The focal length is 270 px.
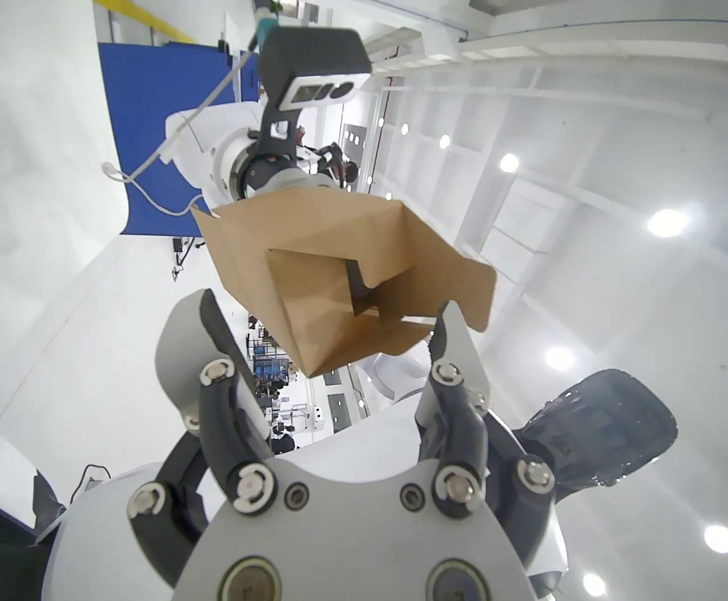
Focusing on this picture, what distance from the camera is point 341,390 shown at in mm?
7584

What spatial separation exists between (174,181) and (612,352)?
202.19 inches

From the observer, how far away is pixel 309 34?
0.147 m

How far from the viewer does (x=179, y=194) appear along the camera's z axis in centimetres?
97.2

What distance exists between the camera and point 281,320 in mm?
142

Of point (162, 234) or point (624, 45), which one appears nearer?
point (162, 234)

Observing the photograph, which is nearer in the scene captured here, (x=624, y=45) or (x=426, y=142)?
(x=624, y=45)

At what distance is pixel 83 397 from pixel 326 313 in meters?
1.851

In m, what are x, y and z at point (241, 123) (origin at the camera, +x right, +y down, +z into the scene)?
(-0.109, -0.176, 0.253)

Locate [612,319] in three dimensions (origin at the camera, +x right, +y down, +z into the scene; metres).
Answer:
(3.604, 0.167, 3.615)

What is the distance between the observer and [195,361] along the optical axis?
88 mm

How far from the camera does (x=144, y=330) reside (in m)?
2.076

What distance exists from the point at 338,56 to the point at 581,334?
5.206 metres

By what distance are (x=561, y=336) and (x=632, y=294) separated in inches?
45.35

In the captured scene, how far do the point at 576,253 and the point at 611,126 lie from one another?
179.5 centimetres

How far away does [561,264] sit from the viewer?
427.2 centimetres

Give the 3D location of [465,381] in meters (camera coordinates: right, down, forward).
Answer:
(0.037, 0.025, 0.091)

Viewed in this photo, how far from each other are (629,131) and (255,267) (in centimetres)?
537.6

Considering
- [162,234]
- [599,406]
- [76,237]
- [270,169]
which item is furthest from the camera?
[162,234]

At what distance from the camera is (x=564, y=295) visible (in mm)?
4234

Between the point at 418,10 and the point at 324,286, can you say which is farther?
the point at 418,10

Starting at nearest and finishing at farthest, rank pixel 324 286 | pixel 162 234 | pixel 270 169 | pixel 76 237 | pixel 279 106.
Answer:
pixel 324 286, pixel 279 106, pixel 270 169, pixel 76 237, pixel 162 234

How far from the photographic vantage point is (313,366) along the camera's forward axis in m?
0.159
